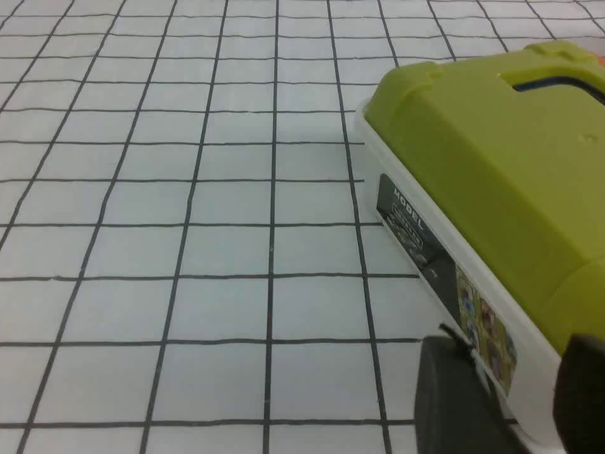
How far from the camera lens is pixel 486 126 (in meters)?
0.25

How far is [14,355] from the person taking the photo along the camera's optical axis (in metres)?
0.27

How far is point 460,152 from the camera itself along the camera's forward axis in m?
0.24

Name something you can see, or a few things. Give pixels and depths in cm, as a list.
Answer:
- olive-green box (512,170): 22.5 cm

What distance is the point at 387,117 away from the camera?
0.29 m

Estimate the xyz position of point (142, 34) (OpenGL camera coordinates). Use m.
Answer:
(-0.152, 0.182, -0.541)

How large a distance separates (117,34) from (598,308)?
493 mm

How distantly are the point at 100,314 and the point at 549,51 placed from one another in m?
0.28

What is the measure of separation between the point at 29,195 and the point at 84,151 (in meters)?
0.05

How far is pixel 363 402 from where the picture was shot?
257 mm

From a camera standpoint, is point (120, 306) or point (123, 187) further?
point (123, 187)

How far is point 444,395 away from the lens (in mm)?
92

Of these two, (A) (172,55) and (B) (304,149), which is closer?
(B) (304,149)

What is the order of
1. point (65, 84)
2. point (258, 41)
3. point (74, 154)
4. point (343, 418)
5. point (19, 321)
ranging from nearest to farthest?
point (343, 418), point (19, 321), point (74, 154), point (65, 84), point (258, 41)

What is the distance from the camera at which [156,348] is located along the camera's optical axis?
0.909ft

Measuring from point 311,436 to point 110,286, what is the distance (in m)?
0.14

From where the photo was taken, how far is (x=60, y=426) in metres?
0.25

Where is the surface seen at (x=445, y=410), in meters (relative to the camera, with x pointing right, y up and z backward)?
(0.022, -0.028, -0.089)
